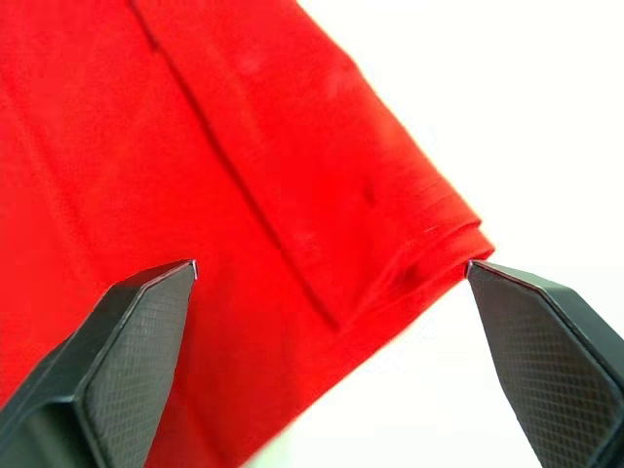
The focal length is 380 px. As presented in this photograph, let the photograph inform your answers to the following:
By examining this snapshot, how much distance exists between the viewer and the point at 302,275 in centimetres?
11.0

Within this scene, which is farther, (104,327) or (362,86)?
(362,86)

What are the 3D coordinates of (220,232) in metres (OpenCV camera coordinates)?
(-0.028, 0.001, 0.114)

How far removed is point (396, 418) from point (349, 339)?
0.104ft

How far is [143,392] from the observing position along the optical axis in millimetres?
70

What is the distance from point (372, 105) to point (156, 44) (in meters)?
0.077

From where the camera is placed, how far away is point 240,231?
11.5 cm

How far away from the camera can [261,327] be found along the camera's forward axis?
0.349ft

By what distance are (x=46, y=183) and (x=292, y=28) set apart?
0.099 meters

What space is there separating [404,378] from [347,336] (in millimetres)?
28

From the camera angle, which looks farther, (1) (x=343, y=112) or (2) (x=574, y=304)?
(1) (x=343, y=112)

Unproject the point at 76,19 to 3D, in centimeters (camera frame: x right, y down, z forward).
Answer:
(-8.8, -7.8, 14.0)

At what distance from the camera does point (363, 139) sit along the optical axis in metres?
0.120

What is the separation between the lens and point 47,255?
0.110 metres

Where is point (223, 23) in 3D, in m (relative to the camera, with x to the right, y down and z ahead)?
(-0.032, -0.074, 0.137)

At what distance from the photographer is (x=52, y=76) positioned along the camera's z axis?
12.9 centimetres

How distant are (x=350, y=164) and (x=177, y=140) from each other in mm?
56

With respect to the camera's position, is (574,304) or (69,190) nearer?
(574,304)

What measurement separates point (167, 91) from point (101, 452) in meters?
0.108

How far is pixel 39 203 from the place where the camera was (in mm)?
115

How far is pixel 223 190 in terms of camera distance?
119 millimetres
